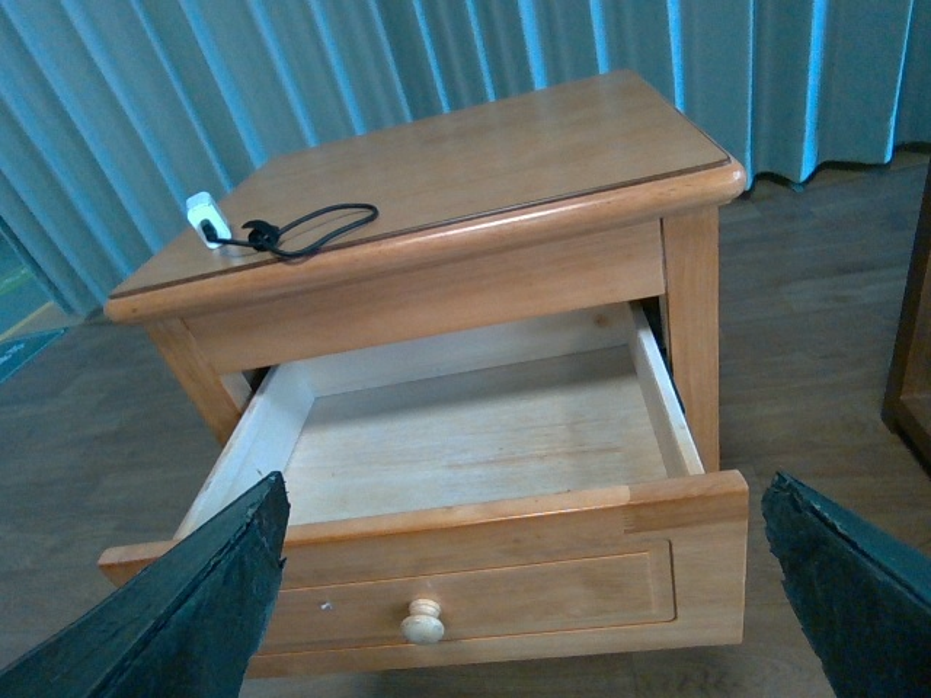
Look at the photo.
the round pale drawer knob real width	0.021m
